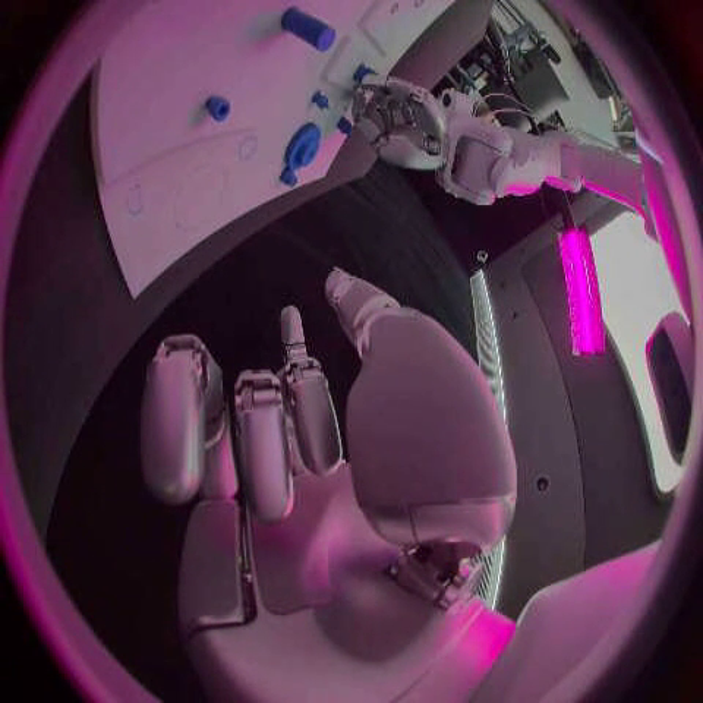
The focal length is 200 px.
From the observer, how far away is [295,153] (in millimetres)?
198

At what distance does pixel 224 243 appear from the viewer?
0.780 feet

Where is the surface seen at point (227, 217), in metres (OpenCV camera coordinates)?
(-0.143, -0.130, 0.194)

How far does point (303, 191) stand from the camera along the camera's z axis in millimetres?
345

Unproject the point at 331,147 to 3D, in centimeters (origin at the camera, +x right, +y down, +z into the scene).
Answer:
(-2.4, -28.7, 27.8)

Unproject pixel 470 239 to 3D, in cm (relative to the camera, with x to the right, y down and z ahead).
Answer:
(162.3, -116.1, 211.5)

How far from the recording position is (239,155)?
141 mm

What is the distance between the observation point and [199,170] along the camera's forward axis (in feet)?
0.371

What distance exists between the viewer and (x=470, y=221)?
6.672 ft

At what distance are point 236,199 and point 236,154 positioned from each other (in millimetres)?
57

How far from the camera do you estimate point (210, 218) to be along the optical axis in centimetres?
16.8

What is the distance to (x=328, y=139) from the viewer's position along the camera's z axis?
25.0cm

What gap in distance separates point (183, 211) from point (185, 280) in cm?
10.0

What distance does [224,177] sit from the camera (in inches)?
5.74
